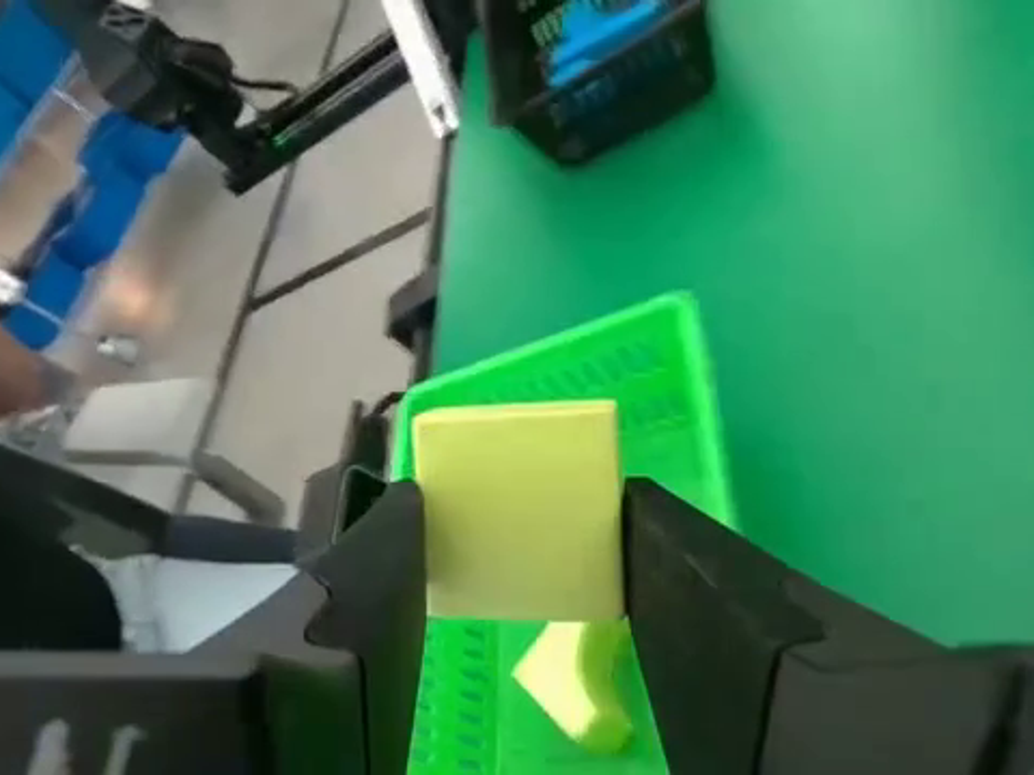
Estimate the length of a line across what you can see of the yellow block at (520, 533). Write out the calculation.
True size ≈ 3.1 cm
Opposite edges: (513, 406), (525, 619)
Size in pixels = √((525 − 513)² + (619 − 406)²) = 213 px
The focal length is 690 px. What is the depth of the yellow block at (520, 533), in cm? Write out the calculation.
Distance from the camera = focal length × true size ÷ size in pixels = 690 × 3.1 ÷ 213 = 10.0 cm
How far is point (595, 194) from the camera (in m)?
0.36
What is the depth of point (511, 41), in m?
0.41
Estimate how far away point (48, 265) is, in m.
3.05
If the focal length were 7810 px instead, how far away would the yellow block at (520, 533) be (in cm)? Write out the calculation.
Distance from the camera = focal length × true size ÷ size in pixels = 7810 × 3.1 ÷ 213 = 113.7 cm
